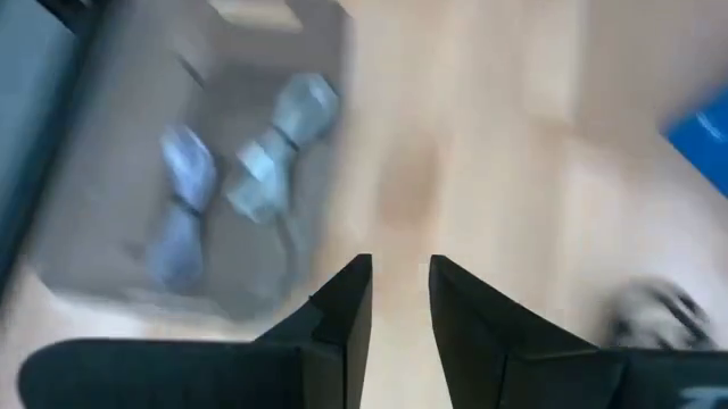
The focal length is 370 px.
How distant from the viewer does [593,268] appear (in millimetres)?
260

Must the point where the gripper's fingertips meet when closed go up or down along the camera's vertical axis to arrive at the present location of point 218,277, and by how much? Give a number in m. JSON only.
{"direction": "down", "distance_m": 0.031}

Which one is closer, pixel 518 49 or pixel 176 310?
pixel 176 310

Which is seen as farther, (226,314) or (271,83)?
(271,83)

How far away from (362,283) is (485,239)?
0.661 feet

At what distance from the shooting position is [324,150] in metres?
0.278

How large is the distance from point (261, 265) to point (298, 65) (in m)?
0.158

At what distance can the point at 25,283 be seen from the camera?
260 mm

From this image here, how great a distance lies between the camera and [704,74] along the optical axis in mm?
289

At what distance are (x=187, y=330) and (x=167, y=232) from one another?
0.234ft

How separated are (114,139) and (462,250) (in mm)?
277

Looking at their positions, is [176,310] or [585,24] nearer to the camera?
[176,310]

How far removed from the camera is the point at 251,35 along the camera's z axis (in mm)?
294

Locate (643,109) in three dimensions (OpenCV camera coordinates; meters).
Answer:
(0.216, -0.077, 0.285)

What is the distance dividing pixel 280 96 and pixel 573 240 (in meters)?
0.244

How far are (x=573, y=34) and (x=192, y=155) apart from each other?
12.50 inches

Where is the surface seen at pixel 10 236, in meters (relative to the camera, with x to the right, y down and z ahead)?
(-0.251, 0.021, 0.257)

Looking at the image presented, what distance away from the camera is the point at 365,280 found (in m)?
0.086

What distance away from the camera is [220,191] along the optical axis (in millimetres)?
274

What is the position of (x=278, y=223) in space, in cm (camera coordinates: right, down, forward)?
(-6.5, 1.1, 26.8)

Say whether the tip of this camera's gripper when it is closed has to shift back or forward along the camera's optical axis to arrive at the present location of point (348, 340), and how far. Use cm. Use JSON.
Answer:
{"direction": "back", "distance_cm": 4.8}

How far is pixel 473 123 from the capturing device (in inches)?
11.20

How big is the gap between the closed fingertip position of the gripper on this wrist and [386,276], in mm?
154

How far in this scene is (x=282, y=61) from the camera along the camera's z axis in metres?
0.291

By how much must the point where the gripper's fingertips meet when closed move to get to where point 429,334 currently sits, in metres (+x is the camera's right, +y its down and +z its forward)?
(0.032, 0.068, 0.142)
